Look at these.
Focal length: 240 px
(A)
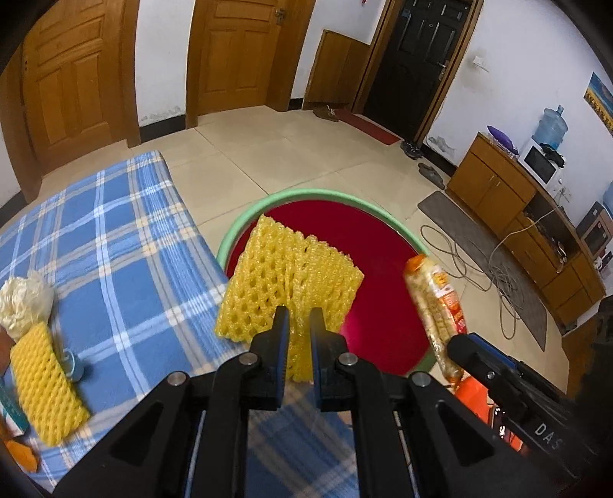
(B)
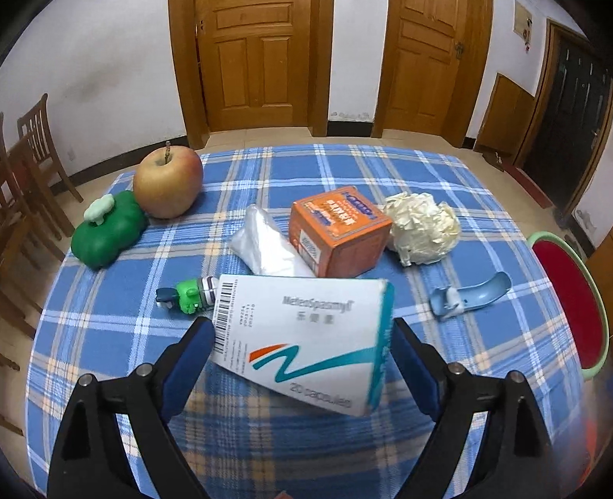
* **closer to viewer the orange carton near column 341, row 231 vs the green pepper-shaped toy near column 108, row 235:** The orange carton
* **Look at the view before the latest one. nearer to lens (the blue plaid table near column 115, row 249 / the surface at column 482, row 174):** The blue plaid table near column 115, row 249
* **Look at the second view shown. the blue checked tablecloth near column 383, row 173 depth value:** 0.25 m
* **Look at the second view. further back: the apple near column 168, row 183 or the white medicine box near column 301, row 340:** The apple
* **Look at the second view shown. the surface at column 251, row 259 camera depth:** 0.15 m
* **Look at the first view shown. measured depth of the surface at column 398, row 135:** 2.19 m
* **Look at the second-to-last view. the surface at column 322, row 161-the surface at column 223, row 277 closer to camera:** The surface at column 223, row 277
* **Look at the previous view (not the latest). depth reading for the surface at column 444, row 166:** 1.88 m
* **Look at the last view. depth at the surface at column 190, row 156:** 0.18 m
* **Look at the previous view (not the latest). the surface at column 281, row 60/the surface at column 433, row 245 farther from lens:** The surface at column 281, row 60
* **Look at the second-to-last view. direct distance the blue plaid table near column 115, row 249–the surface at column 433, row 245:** 1.30 m
